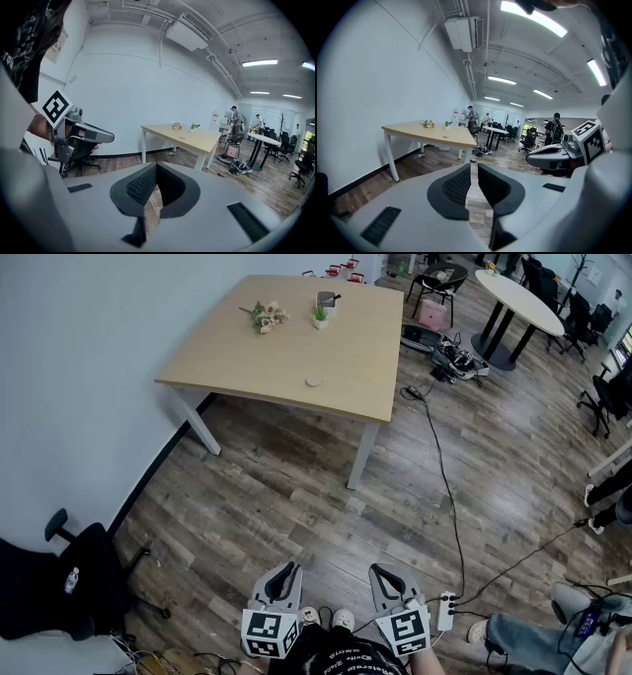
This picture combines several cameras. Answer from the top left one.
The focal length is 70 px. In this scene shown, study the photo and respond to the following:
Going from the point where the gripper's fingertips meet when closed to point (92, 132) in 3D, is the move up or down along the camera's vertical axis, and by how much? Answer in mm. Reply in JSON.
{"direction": "up", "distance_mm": 38}

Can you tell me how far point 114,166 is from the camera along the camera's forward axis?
1.19 m

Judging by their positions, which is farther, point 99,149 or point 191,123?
point 191,123

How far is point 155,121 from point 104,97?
1.14 meters

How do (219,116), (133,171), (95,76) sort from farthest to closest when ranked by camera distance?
(219,116)
(95,76)
(133,171)

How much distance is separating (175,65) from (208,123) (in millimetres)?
2316

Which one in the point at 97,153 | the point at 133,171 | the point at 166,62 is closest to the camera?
the point at 133,171

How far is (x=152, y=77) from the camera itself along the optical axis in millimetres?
1434

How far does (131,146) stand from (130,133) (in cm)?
29.8

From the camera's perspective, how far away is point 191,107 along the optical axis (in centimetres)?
203.4

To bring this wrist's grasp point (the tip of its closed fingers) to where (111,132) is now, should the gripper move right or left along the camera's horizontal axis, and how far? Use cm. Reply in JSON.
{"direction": "left", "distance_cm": 85.7}

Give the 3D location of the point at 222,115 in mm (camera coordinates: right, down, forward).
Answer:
(3288, -497, 2990)

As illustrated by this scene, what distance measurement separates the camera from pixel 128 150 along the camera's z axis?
150.0cm

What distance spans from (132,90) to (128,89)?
3.43 inches

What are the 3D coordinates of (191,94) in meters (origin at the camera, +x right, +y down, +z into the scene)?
(1.044, -0.924, 1.956)

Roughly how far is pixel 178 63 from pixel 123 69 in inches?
57.12

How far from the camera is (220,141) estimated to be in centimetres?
292.6

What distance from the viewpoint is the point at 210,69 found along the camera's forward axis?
218.4 centimetres

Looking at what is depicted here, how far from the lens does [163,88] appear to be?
1579mm

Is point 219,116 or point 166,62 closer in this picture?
point 166,62

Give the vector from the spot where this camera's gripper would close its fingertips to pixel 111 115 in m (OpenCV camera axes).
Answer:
(-0.836, -0.247, 1.143)

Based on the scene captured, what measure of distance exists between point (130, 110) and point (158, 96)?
683 mm

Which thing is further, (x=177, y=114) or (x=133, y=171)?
(x=177, y=114)

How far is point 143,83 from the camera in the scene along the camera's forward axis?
1.38 metres

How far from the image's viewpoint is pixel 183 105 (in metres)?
1.89

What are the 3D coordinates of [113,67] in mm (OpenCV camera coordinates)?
(-830, -1113, 1084)

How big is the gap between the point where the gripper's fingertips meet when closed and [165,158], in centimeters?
166.4
